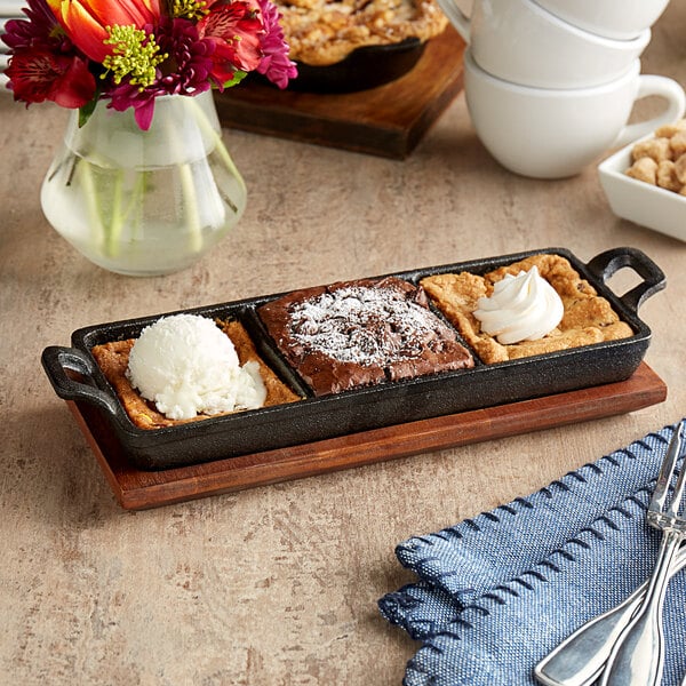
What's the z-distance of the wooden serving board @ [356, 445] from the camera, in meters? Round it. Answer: 0.94m
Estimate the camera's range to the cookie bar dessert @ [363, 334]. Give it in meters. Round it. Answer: 0.96m
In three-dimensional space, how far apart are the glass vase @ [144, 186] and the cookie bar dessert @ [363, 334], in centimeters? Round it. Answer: 18cm
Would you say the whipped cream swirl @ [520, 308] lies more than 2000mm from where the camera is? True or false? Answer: false
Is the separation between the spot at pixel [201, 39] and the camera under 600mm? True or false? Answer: false
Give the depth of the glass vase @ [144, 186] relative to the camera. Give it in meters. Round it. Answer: 1.04m
